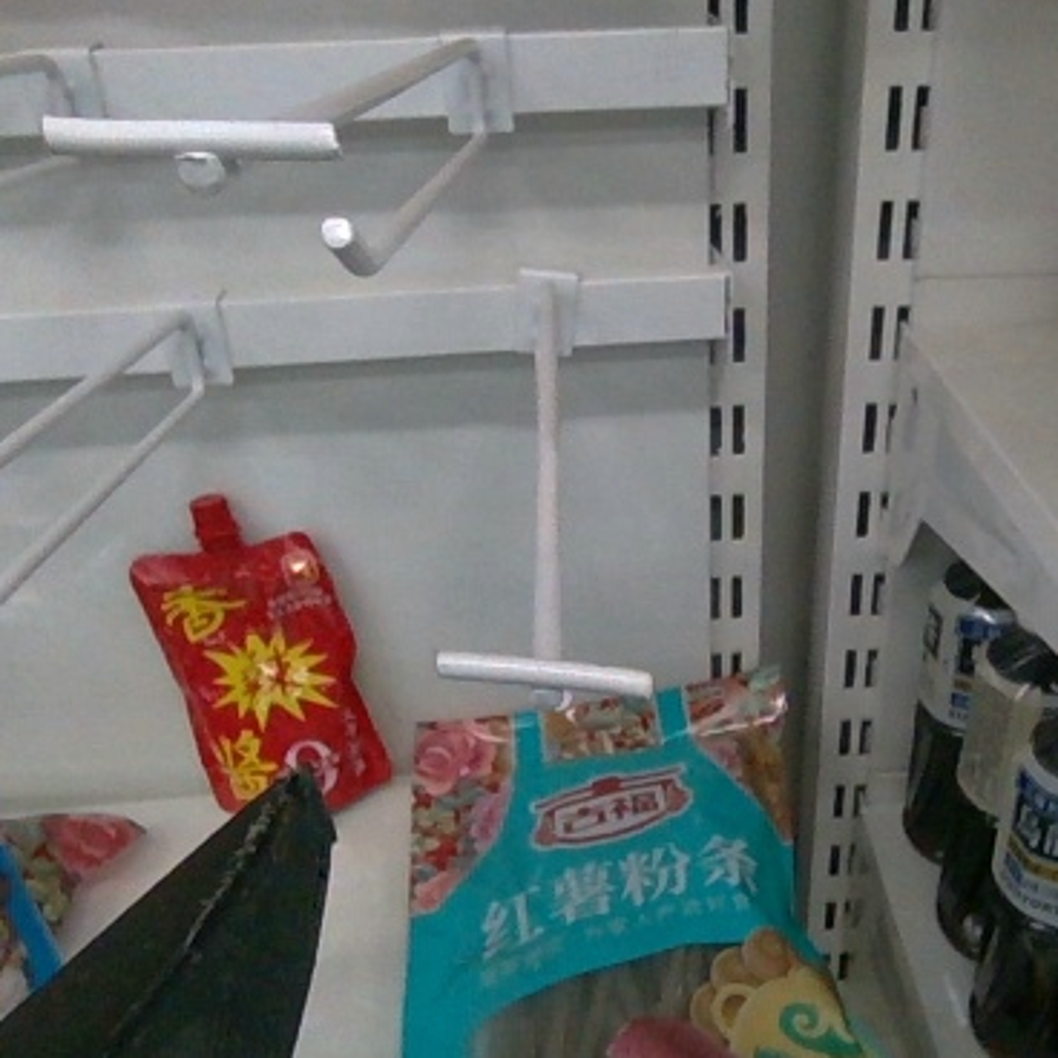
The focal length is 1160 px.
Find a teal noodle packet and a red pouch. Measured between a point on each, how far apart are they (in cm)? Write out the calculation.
Teal noodle packet: at (608, 999), depth ≈ 44.6 cm
Red pouch: at (260, 656), depth ≈ 56.7 cm
Difference across the image ≈ 21.7 cm
Depth difference = 56.7 − 44.6 = 12.1 cm
Total distance = √(difference across the image² + depth difference²) = √(21.7² + 12.1²) = 24.8 cm
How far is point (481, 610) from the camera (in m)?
0.591
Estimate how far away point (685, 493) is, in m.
0.583
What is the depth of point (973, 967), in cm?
58.1
